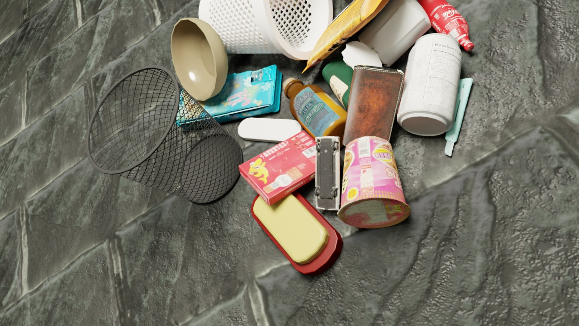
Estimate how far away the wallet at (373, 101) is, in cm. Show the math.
Edge pixels: (357, 65), (346, 145)
Physical size parallel to the image plane ≈ 11.9 cm
Size in pixels = √((357 - 346)² + (145 - 65)²) = 81 px
Focal length ≈ 420 px
Depth = focal length × physical size / size in pixels = 420 × 11.9 / 81 = 61.7 cm
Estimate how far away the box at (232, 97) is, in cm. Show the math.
Edge pixels: (179, 107), (280, 87)
Physical size parallel to the image plane ≈ 20.5 cm
Size in pixels = √((280 - 179)² + (107 - 87)²) = 103 px
Depth = focal length × physical size / size in pixels = 420 × 20.5 / 103 = 83.6 cm
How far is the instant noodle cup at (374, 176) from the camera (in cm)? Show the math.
Edge pixels: (373, 136), (373, 228)
Physical size parallel to the image plane ≈ 13.3 cm
Size in pixels = 228 - 136 = 92 px
Depth = focal length × physical size / size in pixels = 420 × 13.3 / 92 = 60.7 cm
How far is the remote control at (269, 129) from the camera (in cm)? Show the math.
Edge pixels: (237, 127), (301, 130)
Physical size parallel to the image plane ≈ 11.7 cm
Size in pixels = √((301 - 237)² + (130 - 127)²) = 64 px
Depth = focal length × physical size / size in pixels = 420 × 11.7 / 64 = 76.8 cm
